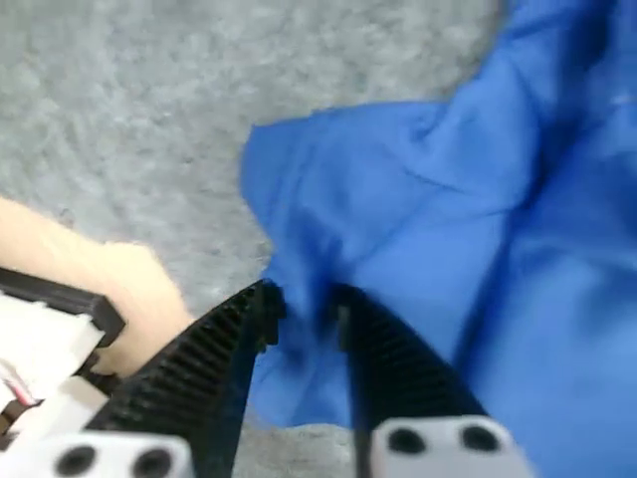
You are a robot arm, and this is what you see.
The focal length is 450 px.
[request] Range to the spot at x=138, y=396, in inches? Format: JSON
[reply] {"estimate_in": 3.4}
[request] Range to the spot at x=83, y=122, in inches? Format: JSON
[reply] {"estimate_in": 4.4}
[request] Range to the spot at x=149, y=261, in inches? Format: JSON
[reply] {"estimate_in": 5.3}
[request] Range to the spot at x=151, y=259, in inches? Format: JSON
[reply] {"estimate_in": 5.3}
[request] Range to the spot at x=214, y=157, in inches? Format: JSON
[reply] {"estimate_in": 4.4}
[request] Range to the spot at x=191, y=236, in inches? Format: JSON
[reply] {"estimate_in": 5.0}
